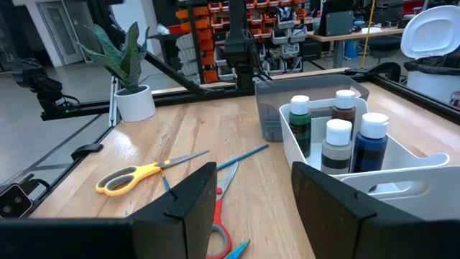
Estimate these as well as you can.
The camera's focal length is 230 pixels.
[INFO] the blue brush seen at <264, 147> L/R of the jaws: right
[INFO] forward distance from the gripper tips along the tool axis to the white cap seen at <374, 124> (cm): 15.4
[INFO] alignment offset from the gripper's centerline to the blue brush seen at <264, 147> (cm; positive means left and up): [-5.4, -12.4]
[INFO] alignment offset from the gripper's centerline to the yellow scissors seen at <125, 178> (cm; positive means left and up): [18.4, -15.6]
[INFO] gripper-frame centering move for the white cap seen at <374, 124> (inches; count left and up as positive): [-6.2, -1.2]
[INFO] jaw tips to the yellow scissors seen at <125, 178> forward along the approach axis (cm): 23.7
